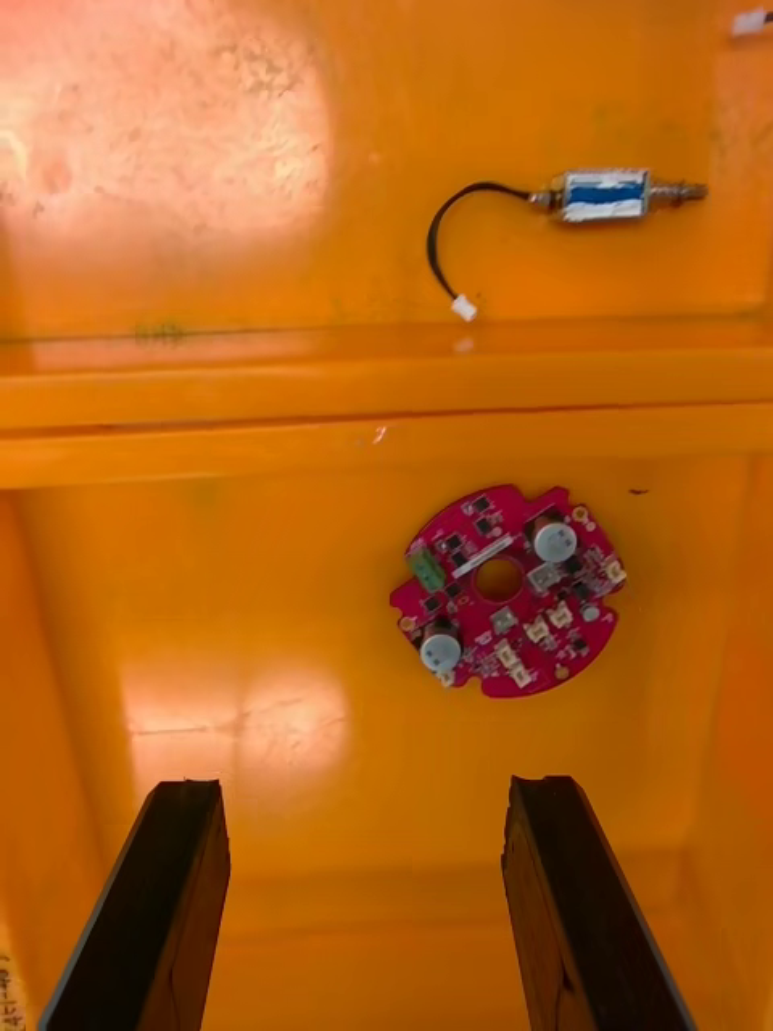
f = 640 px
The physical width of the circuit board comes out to 88 mm.
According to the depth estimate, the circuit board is 259 mm from the camera.
